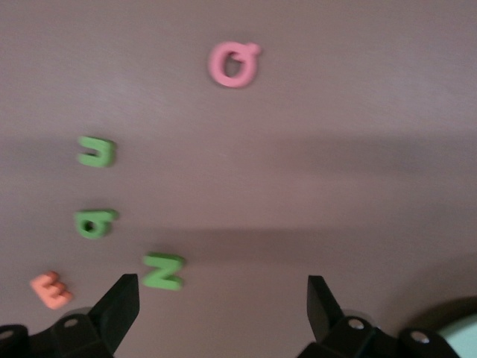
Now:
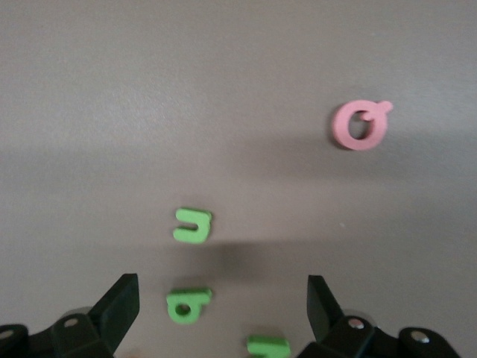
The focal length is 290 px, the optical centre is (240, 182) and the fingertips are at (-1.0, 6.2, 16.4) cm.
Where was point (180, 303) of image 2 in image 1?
[89, 222]
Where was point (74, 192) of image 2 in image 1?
out of view
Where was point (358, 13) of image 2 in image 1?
out of view
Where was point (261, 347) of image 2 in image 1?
[157, 260]
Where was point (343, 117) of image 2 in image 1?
[215, 56]
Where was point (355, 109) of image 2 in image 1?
[224, 49]
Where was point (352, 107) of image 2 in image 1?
[222, 47]
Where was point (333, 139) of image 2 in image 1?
[209, 76]
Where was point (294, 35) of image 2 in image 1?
out of view
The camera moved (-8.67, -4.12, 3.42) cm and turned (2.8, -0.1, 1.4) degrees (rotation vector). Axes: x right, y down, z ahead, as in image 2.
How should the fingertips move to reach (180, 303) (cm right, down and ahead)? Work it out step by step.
In image 1: (89, 222)
Lens distortion: small
Corrected for the turn = (89, 222) rotated by (-2.8, 0.1, -1.4) degrees = (90, 240)
Parallax in x = 90 − 180 = -90 px
Pixels from centre = 90 − 240 = -150 px
Depth = (focal length × move right − pixels from centre × move ahead) / parallax = (290 × (-8.67) − (-150) × 3.42) / (-90) = (-2514.3 − (-513)) / (-90) = -2001.3 / (-90) = 22.2 cm
Right of the camera = (x − centre x) × depth / focal length = (180 − 240) × 22.2 / 290 = -4.6 cm
Down from the camera = (y − centre y) × depth / focal length = (303 − 182) × 22.2 / 290 = 9.3 cm
From the fingertips = (right, down, depth) − fingertips = (-4.6, 9.3, 22.2) − (-1.0, 6.2, 16.4) = (-3.6, 3.1, 5.8) cm
Would closing now pinch that exact spot? no
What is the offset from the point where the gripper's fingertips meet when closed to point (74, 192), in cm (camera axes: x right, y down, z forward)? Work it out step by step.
In image 1: out of view, so can't triangulate
Depth ≈ 21.2 cm
Right of the camera ≈ -12.3 cm
Down from the camera ≈ 0.7 cm
From the fingertips = (right, down, depth) − fingertips = (-12.3, 0.7, 21.2) − (-1.0, 6.2, 16.4) = (-11.3, -5.5, 4.8) cm
Would closing now pinch that exact spot? no
